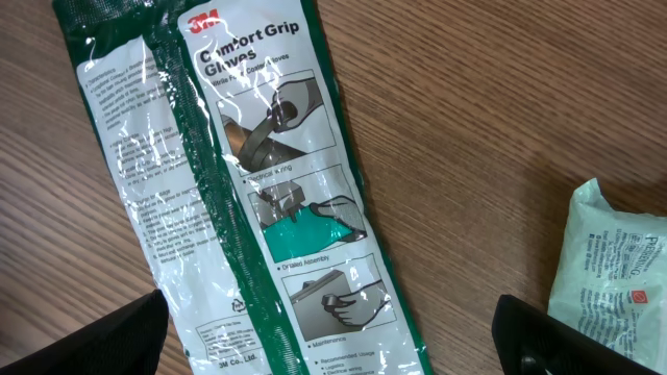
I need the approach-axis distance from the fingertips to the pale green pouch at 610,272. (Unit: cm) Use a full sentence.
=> Depth-wise, along the approach, the pale green pouch at 610,272 lies in front of the fingers by 4.4 cm.
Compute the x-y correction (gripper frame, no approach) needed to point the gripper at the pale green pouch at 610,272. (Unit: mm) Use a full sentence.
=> The in-plane displacement from the gripper axis to the pale green pouch at 610,272 amounts to 120 mm right and 22 mm down.
